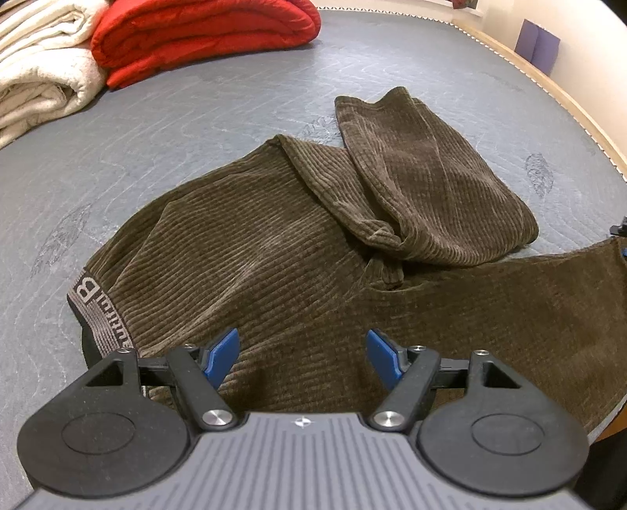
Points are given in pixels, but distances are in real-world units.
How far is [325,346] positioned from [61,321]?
0.304 metres

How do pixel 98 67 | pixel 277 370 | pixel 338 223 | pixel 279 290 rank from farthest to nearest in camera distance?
pixel 98 67, pixel 338 223, pixel 279 290, pixel 277 370

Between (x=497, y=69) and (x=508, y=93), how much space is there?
0.740 ft

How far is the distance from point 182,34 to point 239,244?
600 millimetres

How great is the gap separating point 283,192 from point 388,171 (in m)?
0.125

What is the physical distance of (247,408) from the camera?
201 millimetres

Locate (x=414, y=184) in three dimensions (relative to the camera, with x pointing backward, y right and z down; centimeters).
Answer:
(-30.6, 12.5, -8.9)

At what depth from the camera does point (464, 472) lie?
39 mm

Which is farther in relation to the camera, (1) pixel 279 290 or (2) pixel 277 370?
(1) pixel 279 290

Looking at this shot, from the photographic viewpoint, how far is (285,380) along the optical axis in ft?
0.695

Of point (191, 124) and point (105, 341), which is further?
point (191, 124)

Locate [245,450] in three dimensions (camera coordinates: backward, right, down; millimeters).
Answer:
(-50, -12, 39)

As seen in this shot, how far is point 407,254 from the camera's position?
0.242m

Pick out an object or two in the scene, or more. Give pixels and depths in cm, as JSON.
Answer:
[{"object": "folded red blanket", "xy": [204, 35], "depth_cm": 51.3}, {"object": "grey mattress", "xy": [195, 117], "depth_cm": 43.4}]

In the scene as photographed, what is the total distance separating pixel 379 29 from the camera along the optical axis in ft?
2.414

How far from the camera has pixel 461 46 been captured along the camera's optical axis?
729mm

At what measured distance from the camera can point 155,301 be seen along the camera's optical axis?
25.3cm

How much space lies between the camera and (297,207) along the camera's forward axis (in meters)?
0.315
